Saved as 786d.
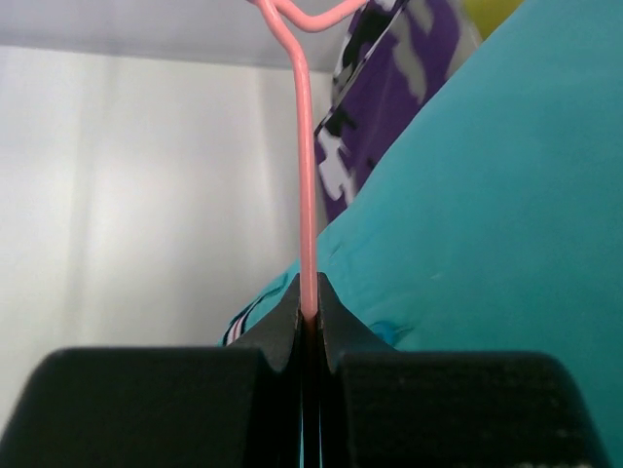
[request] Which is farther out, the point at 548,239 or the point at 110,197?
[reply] the point at 110,197
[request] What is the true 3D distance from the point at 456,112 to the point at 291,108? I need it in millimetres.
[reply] 459mm
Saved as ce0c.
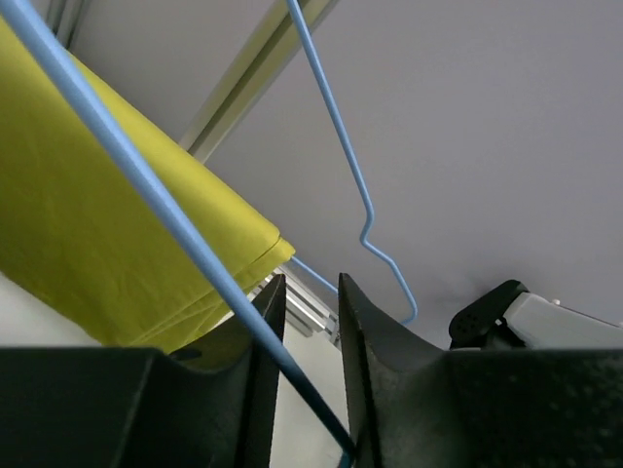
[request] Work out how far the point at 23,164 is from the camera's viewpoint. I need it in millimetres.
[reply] 200mm
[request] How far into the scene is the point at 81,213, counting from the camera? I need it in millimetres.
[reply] 214mm
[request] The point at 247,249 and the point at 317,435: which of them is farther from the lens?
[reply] the point at 317,435
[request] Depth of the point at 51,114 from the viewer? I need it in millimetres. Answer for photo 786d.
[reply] 487mm
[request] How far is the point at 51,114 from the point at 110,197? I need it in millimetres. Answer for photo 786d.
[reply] 142mm
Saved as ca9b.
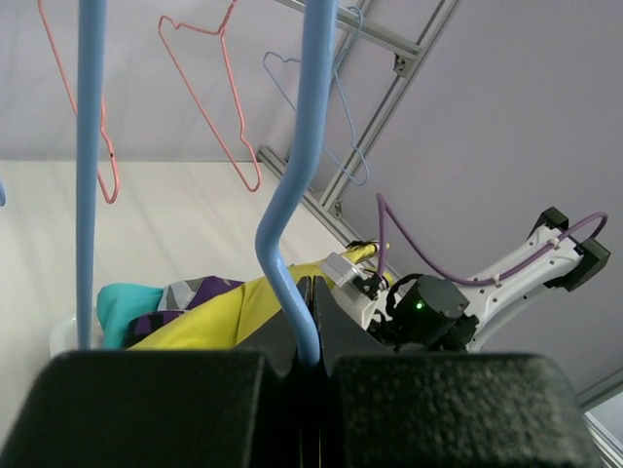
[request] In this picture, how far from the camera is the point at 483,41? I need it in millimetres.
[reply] 838mm
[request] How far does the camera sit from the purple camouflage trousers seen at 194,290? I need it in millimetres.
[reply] 468mm
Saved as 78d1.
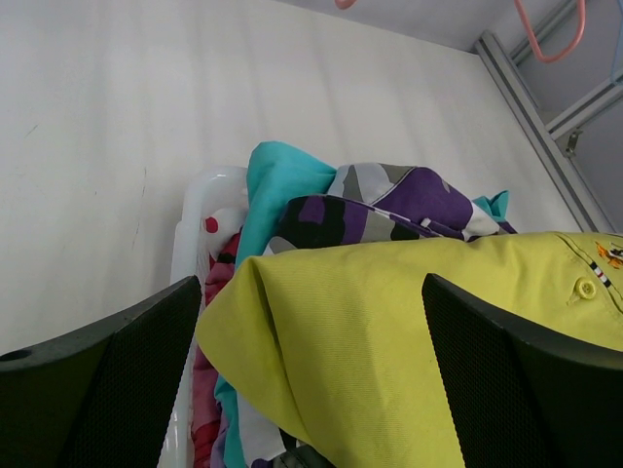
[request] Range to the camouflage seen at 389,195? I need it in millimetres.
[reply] 287mm
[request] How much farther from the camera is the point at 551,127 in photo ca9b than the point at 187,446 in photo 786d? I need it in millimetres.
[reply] 750mm
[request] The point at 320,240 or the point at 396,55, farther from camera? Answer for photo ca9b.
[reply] the point at 320,240
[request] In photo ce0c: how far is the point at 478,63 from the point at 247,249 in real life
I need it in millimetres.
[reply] 344mm
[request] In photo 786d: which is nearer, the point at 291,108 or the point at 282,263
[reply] the point at 282,263
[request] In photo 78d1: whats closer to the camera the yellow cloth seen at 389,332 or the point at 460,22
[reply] the yellow cloth seen at 389,332
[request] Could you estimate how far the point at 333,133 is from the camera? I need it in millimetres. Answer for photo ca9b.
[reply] 1193mm
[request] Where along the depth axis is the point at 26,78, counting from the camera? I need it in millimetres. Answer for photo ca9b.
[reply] 671mm
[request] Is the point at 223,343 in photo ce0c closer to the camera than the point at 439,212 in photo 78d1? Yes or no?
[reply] yes
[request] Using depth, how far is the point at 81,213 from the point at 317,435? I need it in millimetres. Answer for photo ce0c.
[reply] 441mm
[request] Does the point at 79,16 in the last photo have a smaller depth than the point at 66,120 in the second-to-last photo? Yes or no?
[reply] yes
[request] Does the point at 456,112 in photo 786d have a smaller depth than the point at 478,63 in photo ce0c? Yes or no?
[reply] yes
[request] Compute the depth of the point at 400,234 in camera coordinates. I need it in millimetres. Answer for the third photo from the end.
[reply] 570mm
